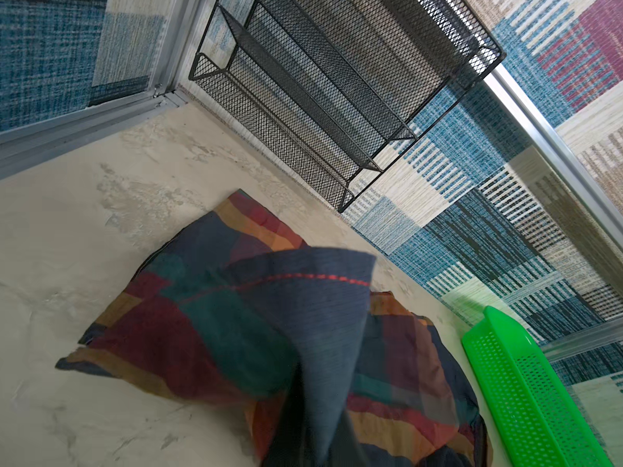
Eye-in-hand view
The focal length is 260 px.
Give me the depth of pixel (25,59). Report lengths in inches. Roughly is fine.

12 in

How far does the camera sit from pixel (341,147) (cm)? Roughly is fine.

55 cm

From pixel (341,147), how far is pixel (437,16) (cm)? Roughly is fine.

25 cm

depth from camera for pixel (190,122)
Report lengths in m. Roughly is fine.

0.49 m

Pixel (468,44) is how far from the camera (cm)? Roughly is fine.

38 cm

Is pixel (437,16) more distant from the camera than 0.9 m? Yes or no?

No

